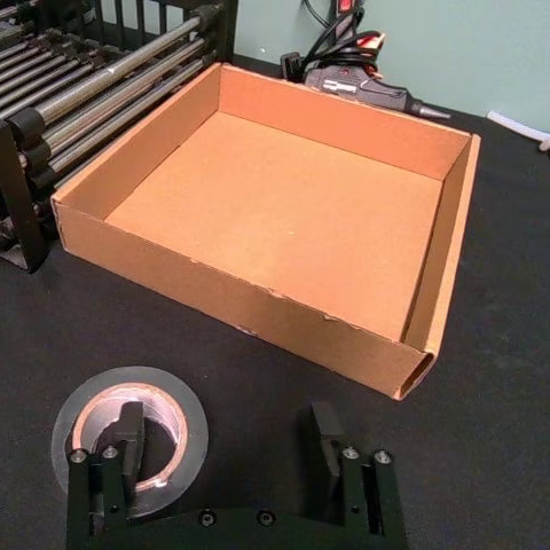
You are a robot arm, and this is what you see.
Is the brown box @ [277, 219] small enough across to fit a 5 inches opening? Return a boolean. false
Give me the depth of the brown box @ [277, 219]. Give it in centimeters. 29.3 centimeters
